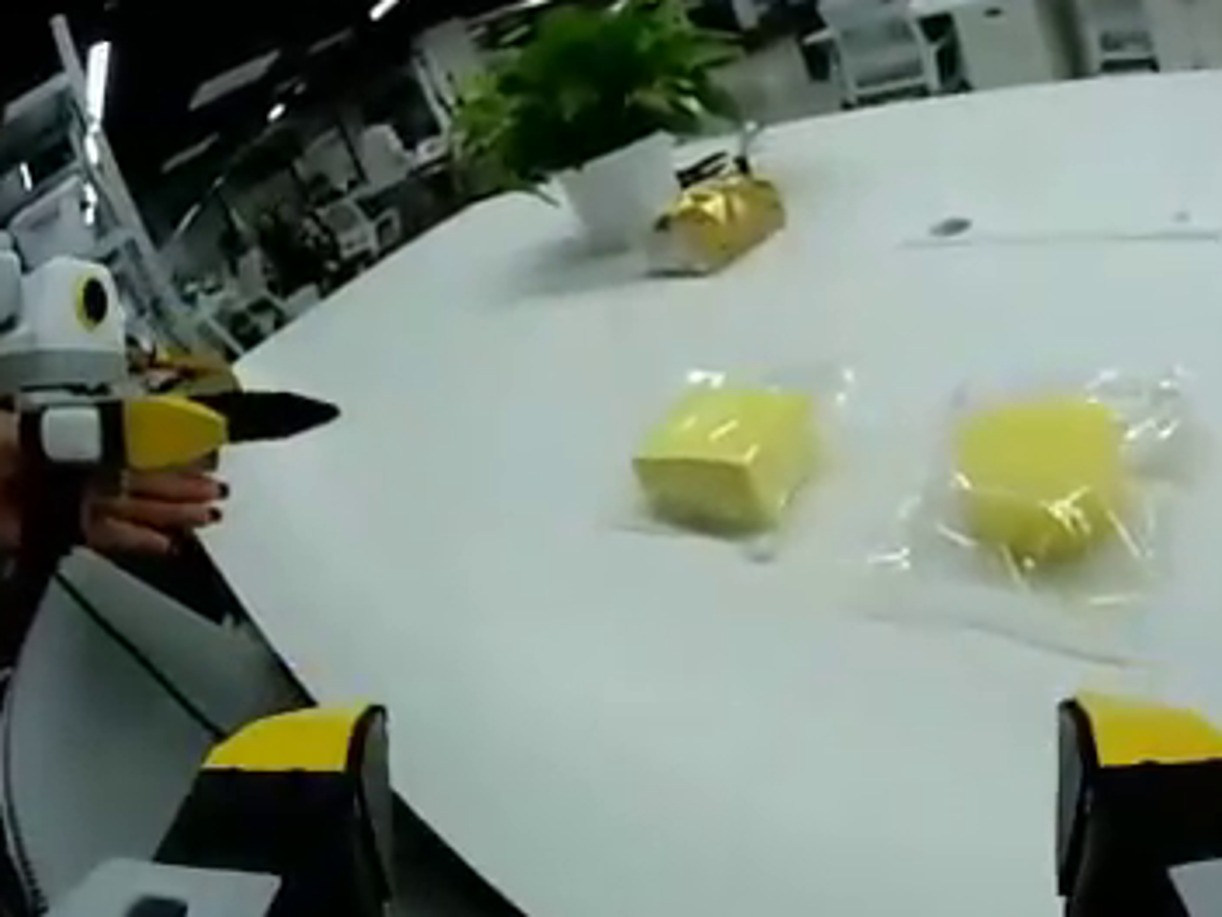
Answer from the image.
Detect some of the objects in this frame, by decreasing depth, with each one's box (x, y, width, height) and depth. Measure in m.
- gray chair: [319, 195, 84, 69]; 5.039 m
- gold foil package: [649, 174, 136, 100]; 0.735 m
- yellow sponge: [635, 386, 184, 145]; 0.375 m
- yellow sponge: [955, 396, 173, 170]; 0.278 m

